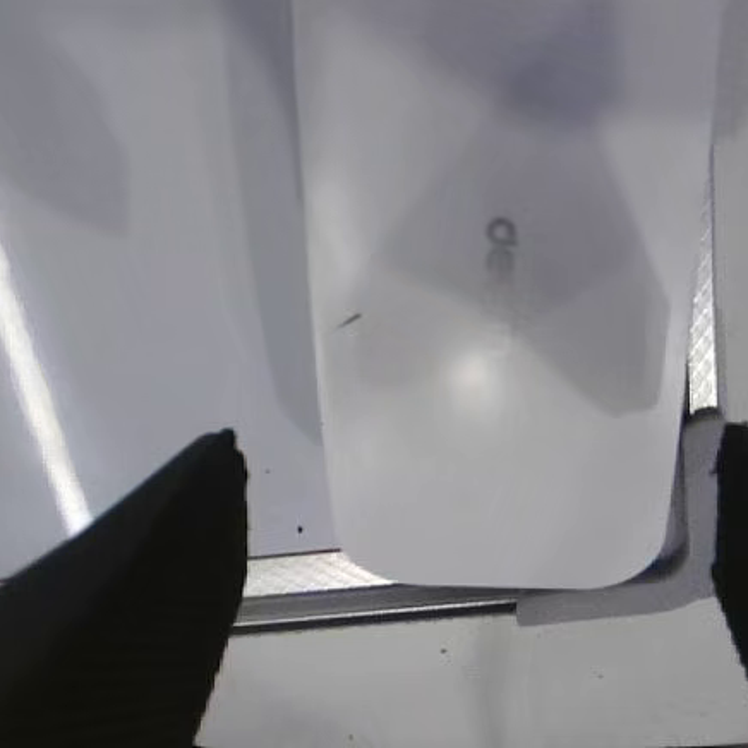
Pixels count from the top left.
would 1.1 centimeters of forward travel leave the gripper short of the eraser at (498, 304)
Reply YES or NO.
Answer:
YES
How much should the claw move across and up or down to aim at the eraser at (498, 304) in centimetres? Leave out the unit. Use signs: + is right and down.
Answer:
(0.4, -1.8)
